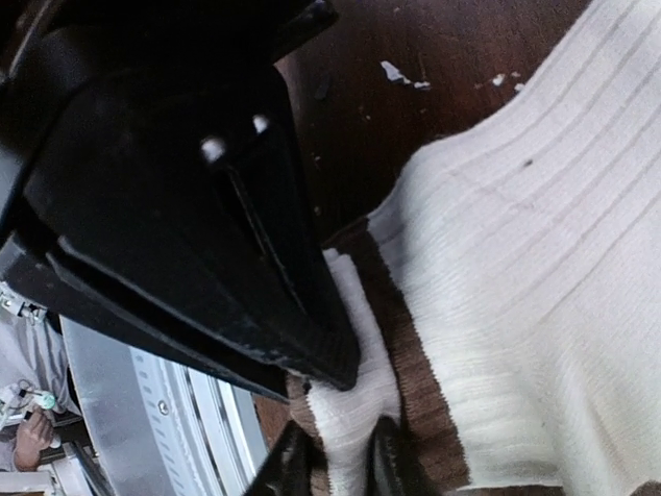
Not the pixel distance, the real one: how far is the surface at (399, 41) from the surface at (439, 279)?
1) 7 centimeters 2) 13 centimeters

1

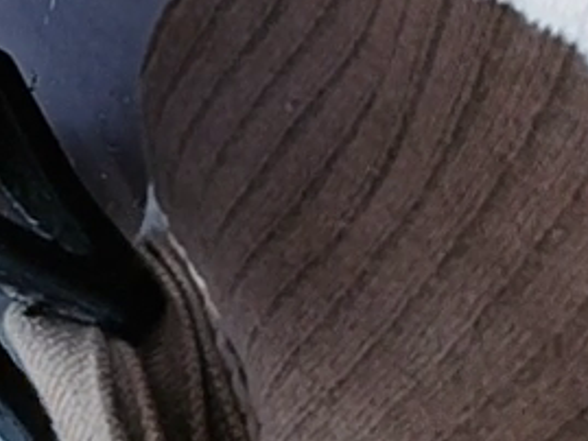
Not the pixel distance, the real one: how far is the surface at (250, 241) from the surface at (501, 182)?
1) 7 centimeters 2) 4 centimeters 3) 1 centimeter 4) 2 centimeters

2

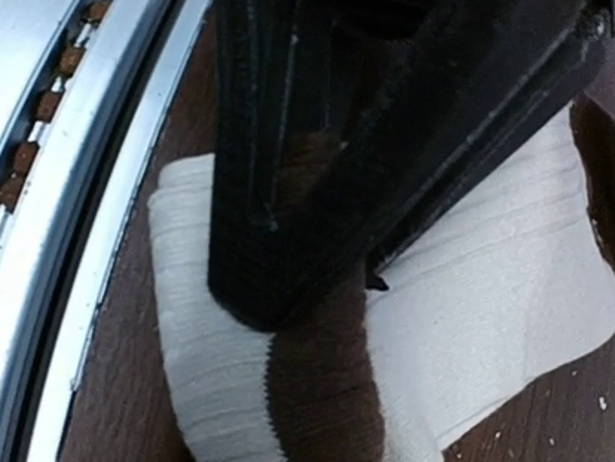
Not the pixel distance, the real one: how far is the surface at (132, 327) from the surface at (560, 343)?
1) 12 centimeters 2) 50 centimeters 3) 102 centimeters 4) 25 centimeters

1

